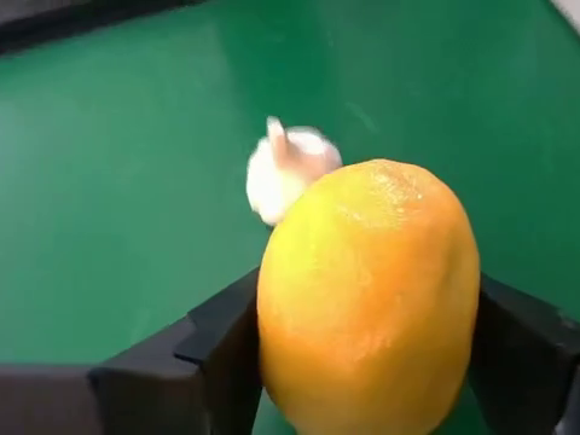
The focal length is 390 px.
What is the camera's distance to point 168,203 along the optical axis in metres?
0.16

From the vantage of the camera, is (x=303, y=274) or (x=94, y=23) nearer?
(x=303, y=274)

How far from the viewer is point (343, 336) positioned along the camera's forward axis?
69 millimetres

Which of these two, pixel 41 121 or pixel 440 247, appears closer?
pixel 440 247

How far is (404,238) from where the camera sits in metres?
0.07

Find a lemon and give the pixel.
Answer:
(367,294)

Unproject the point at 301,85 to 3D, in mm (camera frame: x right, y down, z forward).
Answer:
(6, -62, 184)

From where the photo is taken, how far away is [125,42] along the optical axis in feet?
0.75

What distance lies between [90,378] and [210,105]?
0.17 meters

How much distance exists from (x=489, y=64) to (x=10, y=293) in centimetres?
21.8

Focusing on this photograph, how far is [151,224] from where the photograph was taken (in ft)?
0.52

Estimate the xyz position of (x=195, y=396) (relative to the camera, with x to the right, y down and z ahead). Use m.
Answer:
(-0.014, 0.026, 0.058)

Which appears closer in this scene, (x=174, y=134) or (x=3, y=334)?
(x=3, y=334)

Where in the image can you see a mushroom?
(288, 169)

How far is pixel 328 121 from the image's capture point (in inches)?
6.68

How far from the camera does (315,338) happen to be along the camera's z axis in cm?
7.1

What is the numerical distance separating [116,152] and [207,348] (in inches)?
5.67

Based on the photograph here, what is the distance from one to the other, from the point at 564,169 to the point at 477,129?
0.04 m

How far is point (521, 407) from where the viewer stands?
6.8cm
